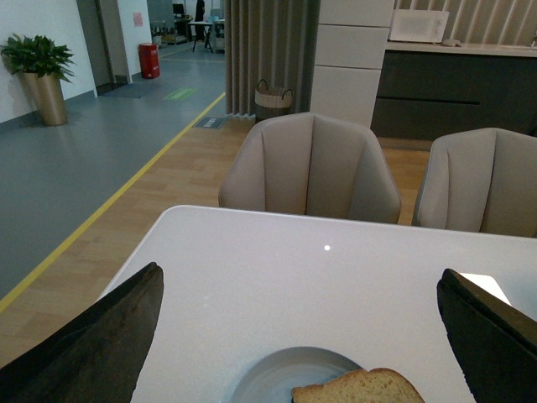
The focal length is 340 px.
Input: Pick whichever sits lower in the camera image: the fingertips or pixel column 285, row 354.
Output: pixel column 285, row 354
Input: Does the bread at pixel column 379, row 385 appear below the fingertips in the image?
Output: yes
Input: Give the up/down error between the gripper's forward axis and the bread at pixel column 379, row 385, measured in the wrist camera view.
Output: 30.3 cm down
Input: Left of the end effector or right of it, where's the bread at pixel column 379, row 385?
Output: right
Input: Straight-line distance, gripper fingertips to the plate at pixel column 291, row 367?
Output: 38.7 cm
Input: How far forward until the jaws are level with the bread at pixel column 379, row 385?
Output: 15.1 cm
